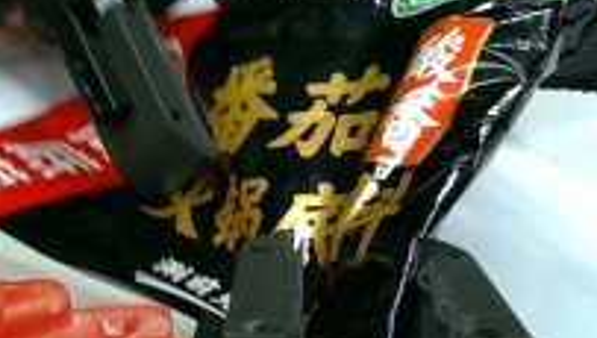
Q1. Which of these is closer to the viewer: the point at (580,166) or the point at (324,7)? Answer in a sentence.
A1. Measured from the camera, the closer of the point at (580,166) and the point at (324,7) is the point at (324,7).

Q2. What's the difference between how far the point at (363,92) is and how far the point at (433,263) is from the camera? Answer in inches. Answer in a sentence.
A2. From the viewpoint, the point at (363,92) is farther than the point at (433,263) by approximately 1.5 inches.

Q3. Please estimate how far the point at (580,166) lies from the point at (363,92). Answer in inches. Answer in a sentence.
A3. In the real scene, the point at (580,166) and the point at (363,92) are separated by 5.4 inches, point to point.

Q4. Which is further off, the point at (457,318) or the point at (330,221)? Answer in a sentence.
A4. From the camera's viewpoint, the farther of the point at (457,318) and the point at (330,221) is the point at (330,221).

